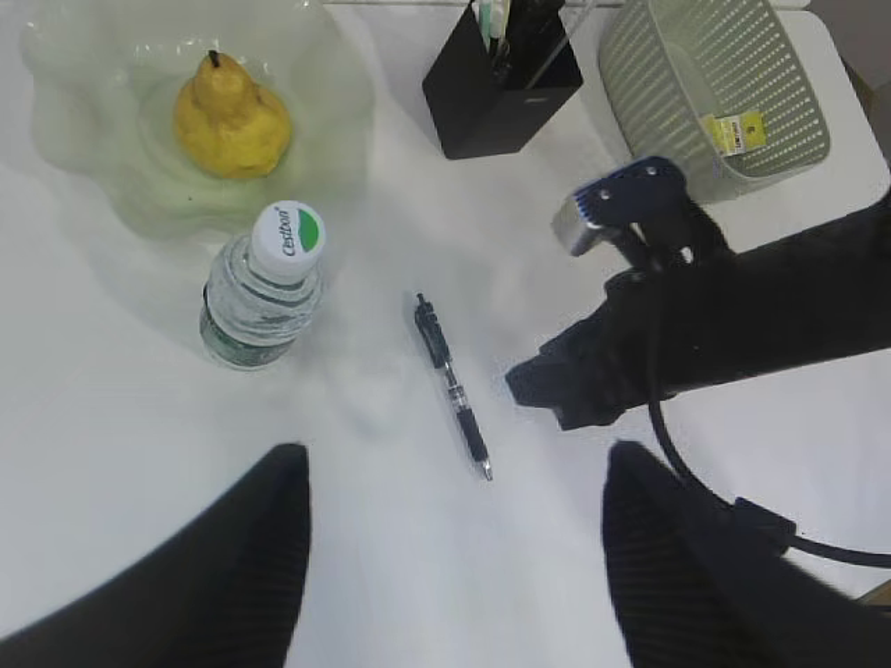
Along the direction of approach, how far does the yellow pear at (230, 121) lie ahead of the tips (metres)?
about 0.349 metres
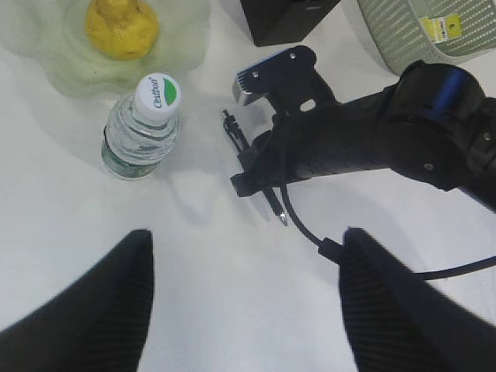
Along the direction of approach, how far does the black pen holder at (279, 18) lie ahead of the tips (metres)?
about 0.426 metres
